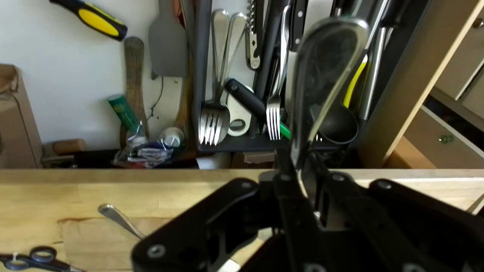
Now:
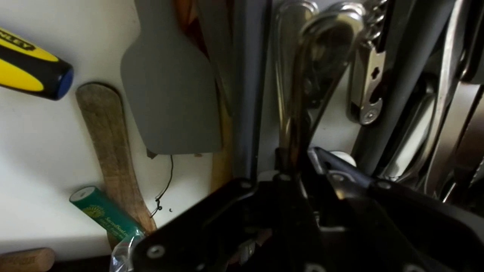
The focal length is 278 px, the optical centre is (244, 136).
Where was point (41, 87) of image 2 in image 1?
[117, 35]
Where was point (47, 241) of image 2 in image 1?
[83, 134]
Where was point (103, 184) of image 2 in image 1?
[125, 94]
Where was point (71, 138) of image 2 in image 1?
[115, 65]
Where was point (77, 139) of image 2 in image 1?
[118, 66]
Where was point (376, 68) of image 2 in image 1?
[253, 40]
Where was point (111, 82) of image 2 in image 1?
[140, 38]
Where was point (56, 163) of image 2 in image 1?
[103, 79]
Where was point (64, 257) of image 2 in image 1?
[90, 147]
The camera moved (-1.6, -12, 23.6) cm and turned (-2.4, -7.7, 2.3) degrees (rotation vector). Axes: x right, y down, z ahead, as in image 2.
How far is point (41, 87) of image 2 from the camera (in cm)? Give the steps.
Match in image 1: (117, 35)
Lens distortion: small
Without the rotation = (117, 35) rotated by (2.4, 7.7, -2.3) degrees = (154, 31)
Parallax in x = 154 − 41 = 113 px
Pixels from centre = 154 − 244 = -90 px
Depth = (focal length × move right − pixels from centre × move ahead) ÷ parallax = (278 × (-1.6) − (-90) × 23.6) ÷ 113 = (-444.8 − (-2124)) ÷ 113 = 1679.2 ÷ 113 = 14.9 cm
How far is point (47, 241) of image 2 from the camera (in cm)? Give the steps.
Match in image 1: (83, 134)
Lens distortion: small
Without the rotation = (83, 134) rotated by (2.4, 7.7, -2.3) degrees = (129, 128)
Parallax in y = 128 − 241 = -113 px
Pixels from centre = 128 − 136 = -8 px
Depth = (focal length × move down − pixels from centre × move ahead) ÷ parallax = (278 × (-12) − (-8) × 23.6) ÷ (-113) = (-3336 − (-188.8)) ÷ (-113) = -3147.2 ÷ (-113) = 27.9 cm
